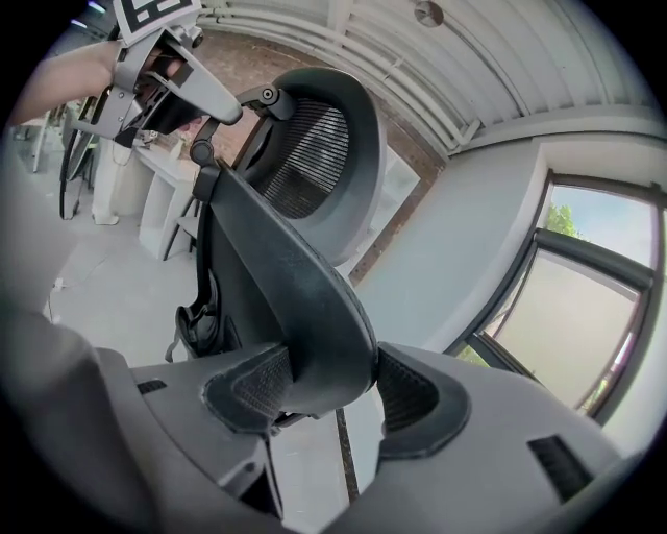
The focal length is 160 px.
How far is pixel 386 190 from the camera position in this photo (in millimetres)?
1313

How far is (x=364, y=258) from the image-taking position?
5.926 ft

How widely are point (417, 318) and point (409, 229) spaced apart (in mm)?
1004

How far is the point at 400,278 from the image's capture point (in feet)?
4.33

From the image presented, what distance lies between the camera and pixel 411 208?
1682 mm

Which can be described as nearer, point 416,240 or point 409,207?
point 416,240

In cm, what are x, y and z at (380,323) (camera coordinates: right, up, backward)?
(36.2, -48.5, -121.3)

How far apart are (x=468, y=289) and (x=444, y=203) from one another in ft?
3.13

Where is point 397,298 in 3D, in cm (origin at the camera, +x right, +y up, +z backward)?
(49.7, -28.1, -121.9)

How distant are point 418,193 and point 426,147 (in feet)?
1.91

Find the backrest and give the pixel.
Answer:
[303,304]

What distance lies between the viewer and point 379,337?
3.720ft

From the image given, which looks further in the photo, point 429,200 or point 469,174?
point 429,200

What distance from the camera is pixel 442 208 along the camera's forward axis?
4.249ft

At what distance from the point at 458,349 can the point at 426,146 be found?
6.803 ft

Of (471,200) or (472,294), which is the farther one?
(471,200)

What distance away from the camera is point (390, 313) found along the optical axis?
1.20m

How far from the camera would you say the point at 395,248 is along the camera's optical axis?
163.0cm
